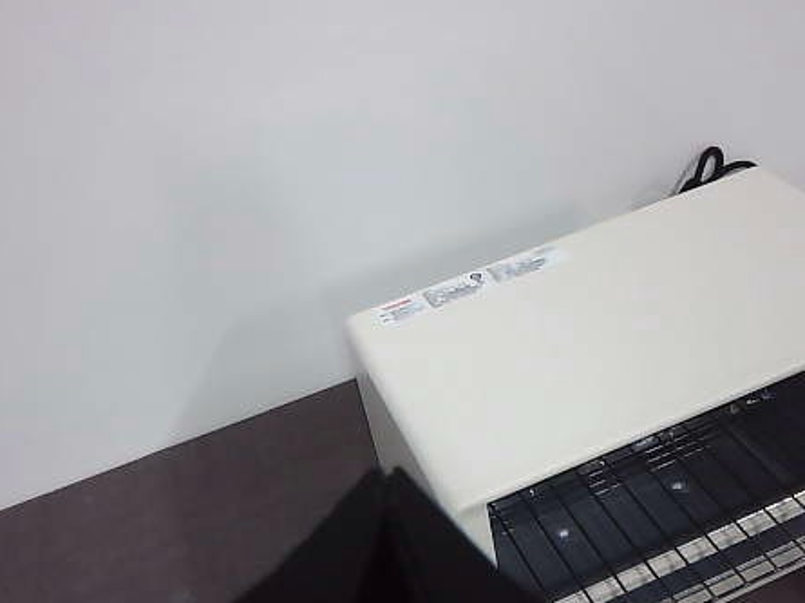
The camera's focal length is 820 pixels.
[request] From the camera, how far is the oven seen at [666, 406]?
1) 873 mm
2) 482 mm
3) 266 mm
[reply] 2
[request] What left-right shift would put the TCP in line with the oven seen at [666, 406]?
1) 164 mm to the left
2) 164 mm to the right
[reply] 2
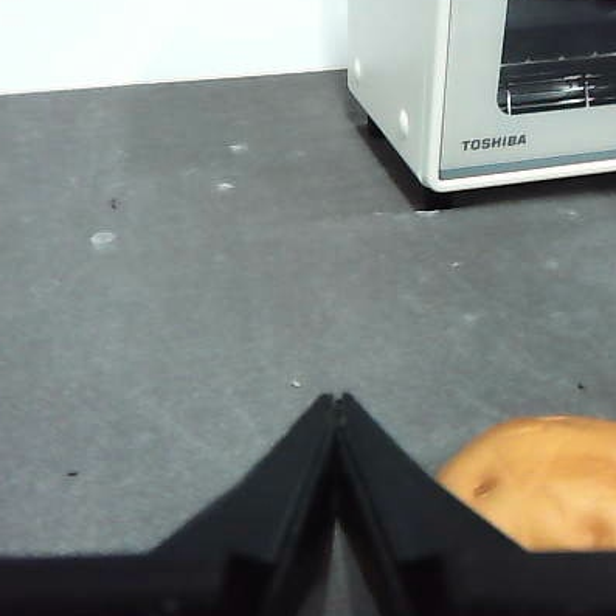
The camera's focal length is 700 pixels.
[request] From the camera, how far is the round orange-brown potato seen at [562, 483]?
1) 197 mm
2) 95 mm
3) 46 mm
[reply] 1
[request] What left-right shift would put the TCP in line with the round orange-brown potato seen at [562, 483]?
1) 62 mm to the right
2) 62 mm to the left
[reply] 1
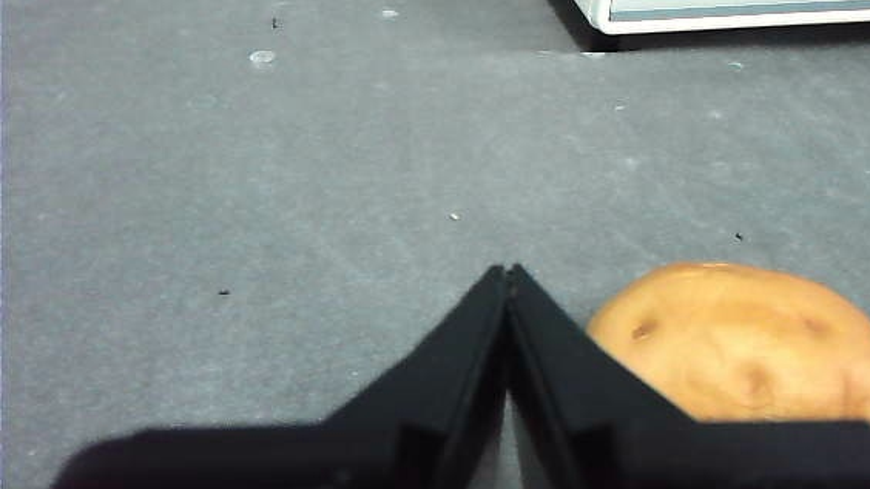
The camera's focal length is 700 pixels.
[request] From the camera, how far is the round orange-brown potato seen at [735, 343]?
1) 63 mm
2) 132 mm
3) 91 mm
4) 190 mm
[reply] 4
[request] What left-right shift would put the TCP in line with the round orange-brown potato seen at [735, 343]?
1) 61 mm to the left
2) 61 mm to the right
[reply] 2
